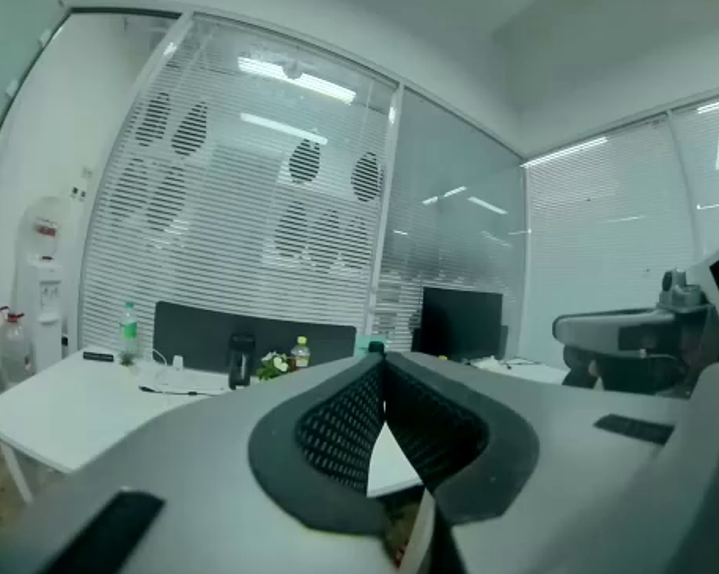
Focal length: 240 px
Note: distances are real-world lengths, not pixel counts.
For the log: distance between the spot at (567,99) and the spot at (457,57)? 949 mm
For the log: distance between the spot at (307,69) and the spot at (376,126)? 470 mm
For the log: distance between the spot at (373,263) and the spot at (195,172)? 872 mm
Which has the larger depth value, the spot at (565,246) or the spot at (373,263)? The spot at (565,246)
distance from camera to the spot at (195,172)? 805 mm
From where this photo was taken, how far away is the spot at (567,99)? 1062 mm
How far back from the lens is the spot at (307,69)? 870 mm
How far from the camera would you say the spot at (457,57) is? 1168 mm
